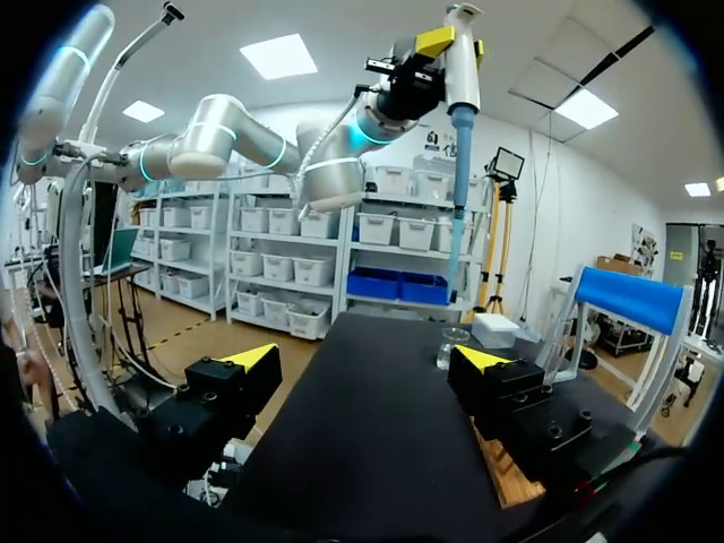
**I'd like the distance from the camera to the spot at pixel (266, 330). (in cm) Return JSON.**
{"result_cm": 215.0}

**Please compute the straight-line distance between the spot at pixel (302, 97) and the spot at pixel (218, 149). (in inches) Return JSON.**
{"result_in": 103.7}

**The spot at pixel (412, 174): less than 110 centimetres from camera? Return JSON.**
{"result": false}

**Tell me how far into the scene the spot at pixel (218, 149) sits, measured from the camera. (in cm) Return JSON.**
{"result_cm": 36.9}

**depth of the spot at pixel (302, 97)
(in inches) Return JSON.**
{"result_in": 89.6}

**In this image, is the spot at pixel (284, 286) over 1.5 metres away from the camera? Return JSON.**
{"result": true}

